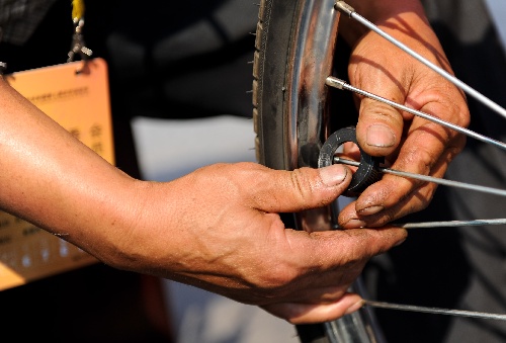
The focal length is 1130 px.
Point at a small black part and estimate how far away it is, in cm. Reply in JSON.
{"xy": [364, 166], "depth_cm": 65.7}
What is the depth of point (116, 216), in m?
0.636
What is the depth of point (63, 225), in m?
0.647
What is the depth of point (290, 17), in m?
0.662
